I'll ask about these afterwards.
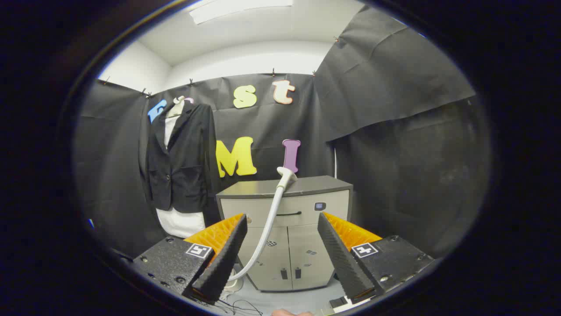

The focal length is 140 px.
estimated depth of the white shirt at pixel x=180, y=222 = 49.1 centimeters
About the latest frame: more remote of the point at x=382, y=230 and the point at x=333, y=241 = The point at x=382, y=230
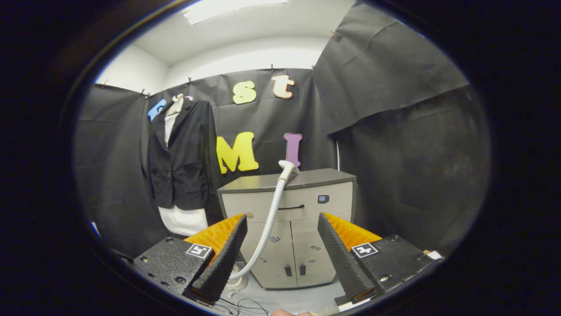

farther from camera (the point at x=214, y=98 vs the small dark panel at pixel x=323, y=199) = The point at x=214, y=98
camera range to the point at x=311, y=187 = 49.6 centimeters
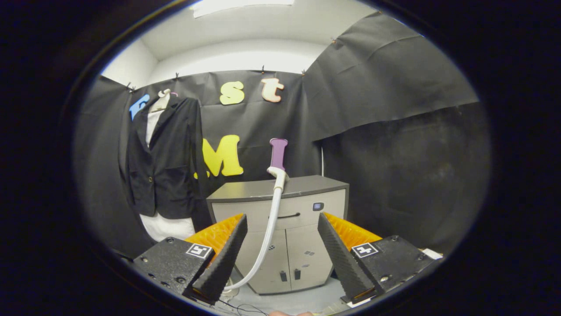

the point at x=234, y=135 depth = 94.0 centimeters
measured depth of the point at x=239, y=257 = 44.1 centimeters
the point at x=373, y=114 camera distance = 50.9 centimeters
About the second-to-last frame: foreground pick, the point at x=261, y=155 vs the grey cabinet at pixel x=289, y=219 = The grey cabinet at pixel x=289, y=219
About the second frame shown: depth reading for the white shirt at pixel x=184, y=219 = 50.1 centimeters
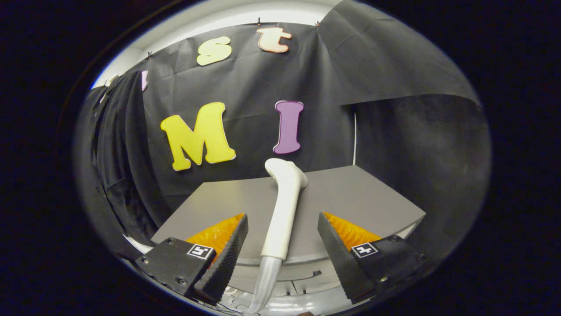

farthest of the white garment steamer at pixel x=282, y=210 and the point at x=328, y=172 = The point at x=328, y=172
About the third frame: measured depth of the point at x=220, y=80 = 91.3 centimeters
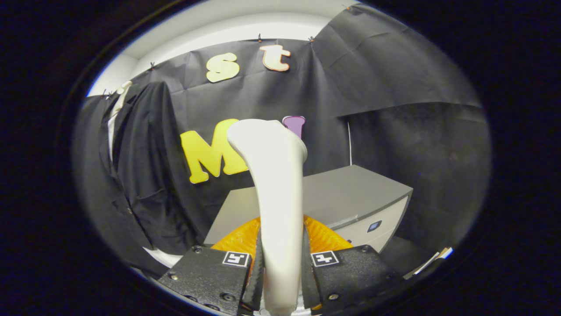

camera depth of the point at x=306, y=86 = 75.5 centimeters
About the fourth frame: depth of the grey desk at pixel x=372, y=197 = 26.4 centimeters
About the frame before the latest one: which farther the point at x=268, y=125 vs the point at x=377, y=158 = The point at x=268, y=125
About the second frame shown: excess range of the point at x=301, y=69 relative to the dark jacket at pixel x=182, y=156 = 53.3 centimeters
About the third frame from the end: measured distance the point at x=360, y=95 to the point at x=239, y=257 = 98.9 centimeters
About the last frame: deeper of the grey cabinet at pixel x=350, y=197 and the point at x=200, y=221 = The point at x=200, y=221
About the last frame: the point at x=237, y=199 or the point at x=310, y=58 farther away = The point at x=310, y=58
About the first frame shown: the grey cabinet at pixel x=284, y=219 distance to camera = 50.6 centimeters
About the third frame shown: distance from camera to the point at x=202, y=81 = 86.1 centimeters
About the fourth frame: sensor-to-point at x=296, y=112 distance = 66.3 centimeters
